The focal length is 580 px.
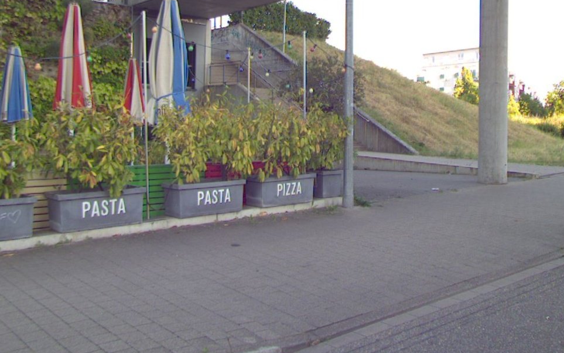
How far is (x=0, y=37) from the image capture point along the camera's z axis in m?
18.5

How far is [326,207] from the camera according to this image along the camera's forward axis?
8744 mm

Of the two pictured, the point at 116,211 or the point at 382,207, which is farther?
the point at 382,207

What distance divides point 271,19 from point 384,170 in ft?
49.4

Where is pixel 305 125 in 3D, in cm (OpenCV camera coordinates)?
(34, -71, 827)

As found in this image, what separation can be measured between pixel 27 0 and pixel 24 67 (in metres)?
4.31

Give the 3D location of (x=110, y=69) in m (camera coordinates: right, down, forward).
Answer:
(-6.18, -3.72, 20.92)

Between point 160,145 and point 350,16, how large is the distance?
355 cm

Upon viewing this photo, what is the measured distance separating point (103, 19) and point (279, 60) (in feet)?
25.5

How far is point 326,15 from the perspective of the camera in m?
31.0

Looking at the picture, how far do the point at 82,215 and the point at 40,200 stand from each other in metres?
0.59

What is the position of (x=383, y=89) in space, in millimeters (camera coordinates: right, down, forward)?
(4753, -3866, 26630)

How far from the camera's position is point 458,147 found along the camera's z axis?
19152mm

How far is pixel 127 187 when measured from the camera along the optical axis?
681cm

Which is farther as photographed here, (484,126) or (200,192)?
(484,126)

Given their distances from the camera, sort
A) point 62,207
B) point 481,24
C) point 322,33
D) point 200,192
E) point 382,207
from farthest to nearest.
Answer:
point 322,33
point 481,24
point 382,207
point 200,192
point 62,207

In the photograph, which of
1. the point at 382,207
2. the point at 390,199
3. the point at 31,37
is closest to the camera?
the point at 382,207

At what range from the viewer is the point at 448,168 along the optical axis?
15.2 m

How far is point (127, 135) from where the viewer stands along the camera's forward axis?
22.2 feet

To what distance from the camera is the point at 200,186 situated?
7.44m

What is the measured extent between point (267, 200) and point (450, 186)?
15.3ft

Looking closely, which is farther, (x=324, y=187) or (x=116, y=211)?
(x=324, y=187)

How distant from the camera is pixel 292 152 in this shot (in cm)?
877
